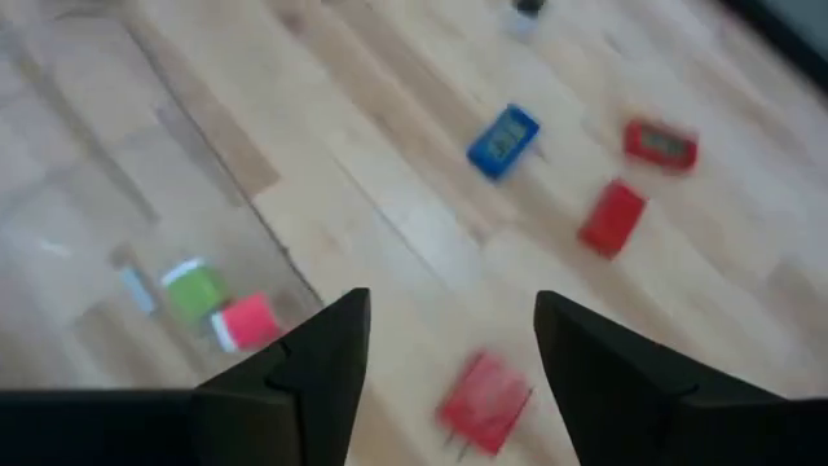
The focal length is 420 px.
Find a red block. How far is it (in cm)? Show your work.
Pixel: (485, 396)
Edge pixels: (461, 440), (510, 367)
Size in the image = √((510 - 461)² + (440 - 367)²) = 88 px
Actual size ≈ 6.1 cm
Distance from the camera = focal length · actual size / size in the image = 420 · 6.1 / 88 = 29.1 cm
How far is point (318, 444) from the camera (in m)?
0.068
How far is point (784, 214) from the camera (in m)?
0.392
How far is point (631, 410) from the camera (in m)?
0.067
